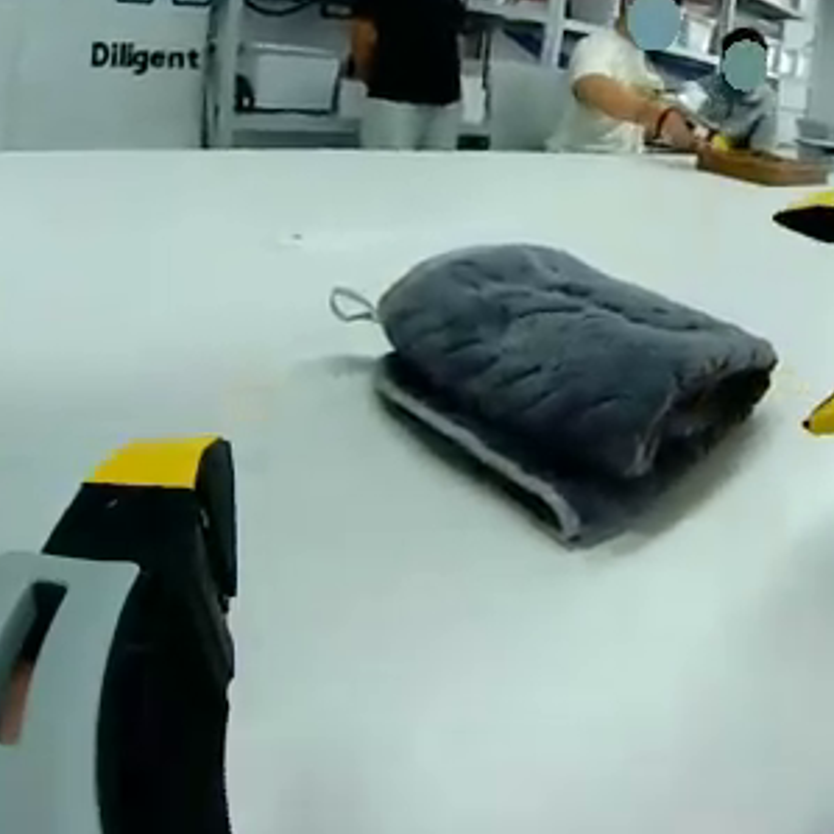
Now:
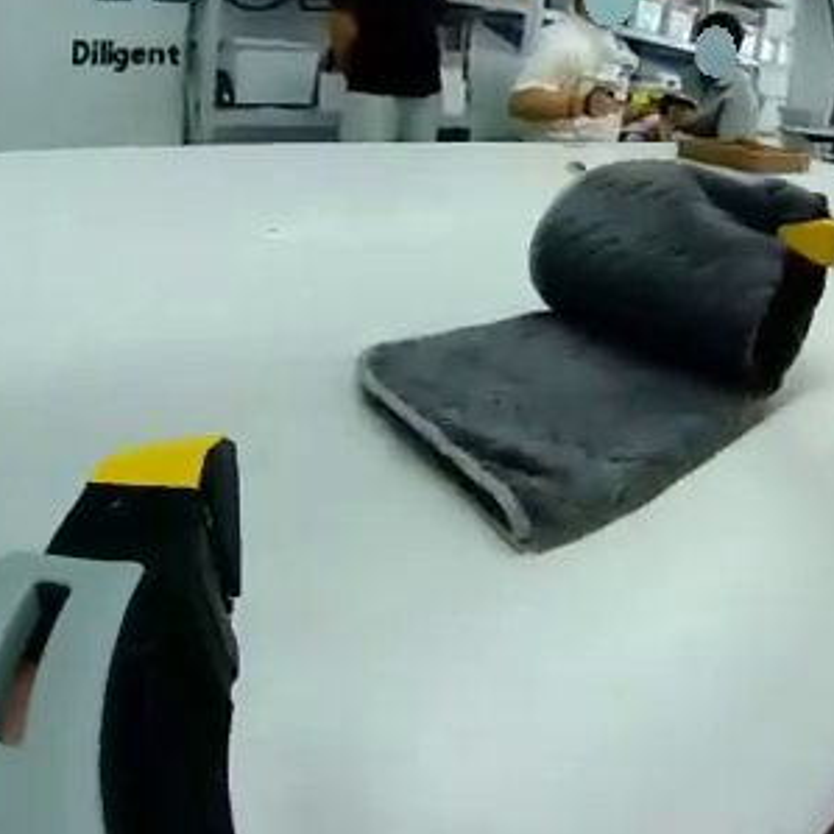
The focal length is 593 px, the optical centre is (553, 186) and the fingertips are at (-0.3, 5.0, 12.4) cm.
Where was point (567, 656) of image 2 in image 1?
[583, 656]
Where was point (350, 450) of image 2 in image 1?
[368, 453]
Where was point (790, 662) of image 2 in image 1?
[801, 664]
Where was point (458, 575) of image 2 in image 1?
[471, 578]
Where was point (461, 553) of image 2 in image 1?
[480, 556]
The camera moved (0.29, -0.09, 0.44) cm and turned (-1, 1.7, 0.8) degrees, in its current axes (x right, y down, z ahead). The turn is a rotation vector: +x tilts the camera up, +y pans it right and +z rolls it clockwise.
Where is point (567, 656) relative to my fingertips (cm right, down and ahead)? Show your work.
In image 1: (583, 656)
Lens distortion: large, but it mostly cancels out here
With the camera's turn undone = (583, 656) rotated by (1, -1.7, -0.8) degrees = (571, 638)
Disparity in y = 638 - 656 = -18 px
Pixels from centre = 638 - 186 = 452 px
Depth = (focal length * move down - pixels from centre * move ahead) / disparity = (593 * (-0.09) - 452 * 0.44) / (-18) = (-53.37 - 198.88) / (-18) = -252.25 / (-18) = 14.0 cm
Right of the camera ≈ 0.4 cm
Down from the camera ≈ 14.5 cm
Offset = (right, down, depth) - fingertips = (0.4, 14.5, 14.0) - (-0.3, 5.0, 12.4) = (0.7, 9.5, 1.6) cm
Between the fingers? no
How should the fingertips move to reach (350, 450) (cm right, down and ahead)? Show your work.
In image 1: (368, 453)
Lens distortion: too large to triangulate
Depth ≈ 23.7 cm
Right of the camera ≈ -9.2 cm
Down from the camera ≈ 11.9 cm
Offset = (right, down, depth) - fingertips = (-9.2, 11.9, 23.7) - (-0.3, 5.0, 12.4) = (-8.9, 6.9, 11.3) cm
Between the fingers? no
